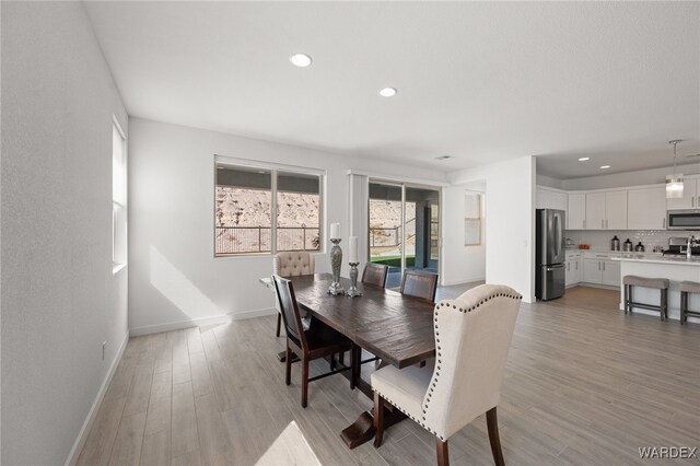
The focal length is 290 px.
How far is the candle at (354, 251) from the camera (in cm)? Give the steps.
Edge pixels: (352, 235), (353, 264)
Actual span ≈ 24.1 cm
Span in the image = sqrt((353 - 352)^2 + (264 - 235)^2) = 29 px
Depth = focal length * actual span / span in the image = 290 * 24.1 / 29 = 241.0 cm
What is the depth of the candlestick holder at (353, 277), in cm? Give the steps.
Edge pixels: (353, 262), (353, 297)
Actual span ≈ 31.4 cm
Span in the image = 297 - 262 = 35 px
Depth = focal length * actual span / span in the image = 290 * 31.4 / 35 = 260.2 cm
